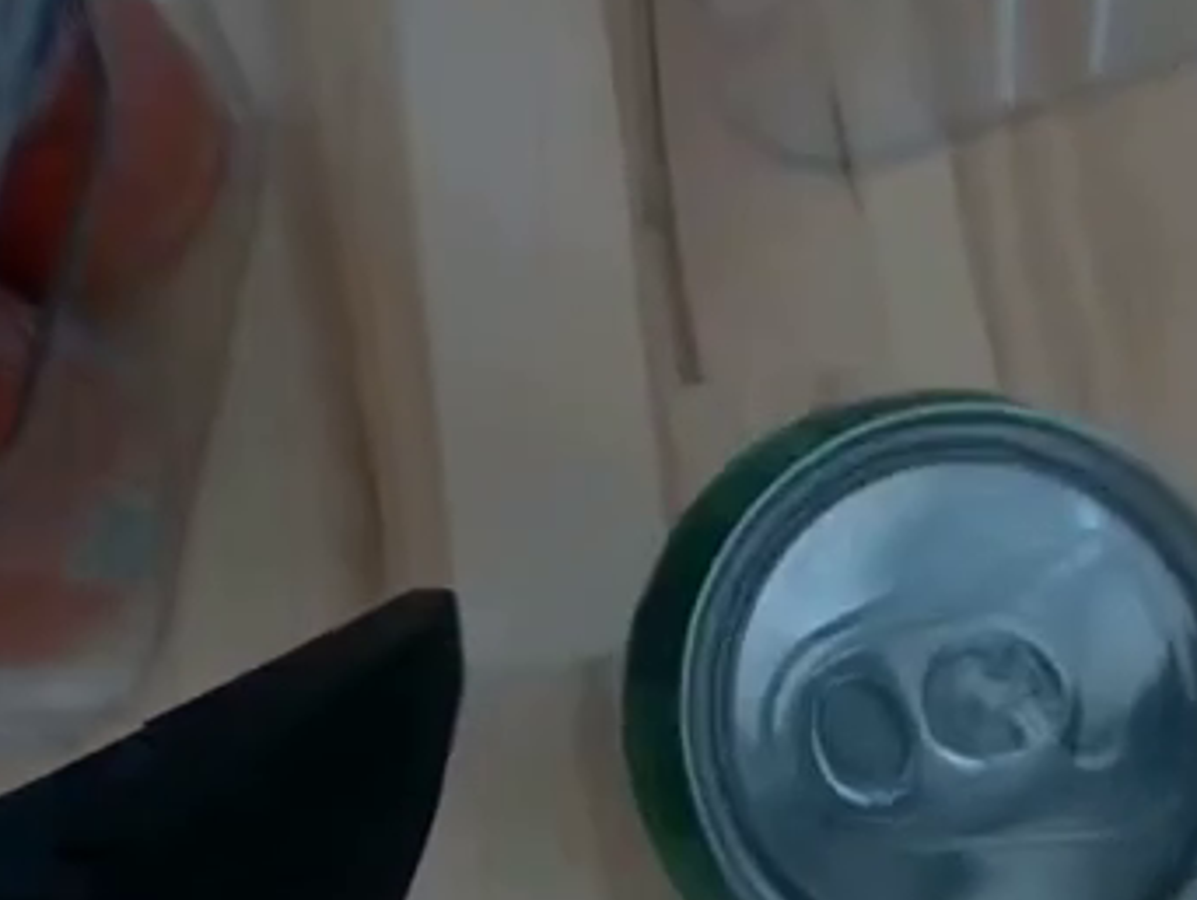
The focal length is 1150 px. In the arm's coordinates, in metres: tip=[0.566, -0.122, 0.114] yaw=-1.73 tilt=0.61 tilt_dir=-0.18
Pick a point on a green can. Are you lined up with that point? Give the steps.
Green can: at (953, 712)
Where the gripper would land if lowered straight down: (847, 635)
Error right in the picture: about 0.009 m
Error up in the picture: about -0.007 m
Picture right, in the arm's axes = (cos(yaw), sin(yaw)) = (cos(-1.73), sin(-1.73)) = (-0.159, -0.987)
Picture up, in the arm's axes = (-sin(yaw), cos(yaw)) = (0.987, -0.159)
Move = error right * picture right + error up * picture up = 0.009 * (-0.159, -0.987) + (-0.007) * (0.987, -0.159) = (-0.008, -0.008) m
Target = tip + move = (0.566, -0.122) + (-0.008, -0.008) = (0.558, -0.130) m
Distance to move = sqrt((-0.008)^2 + (-0.008)^2) = 0.011 m
Lined up (within 0.02 m)? 0.011 < 0.02, so yes
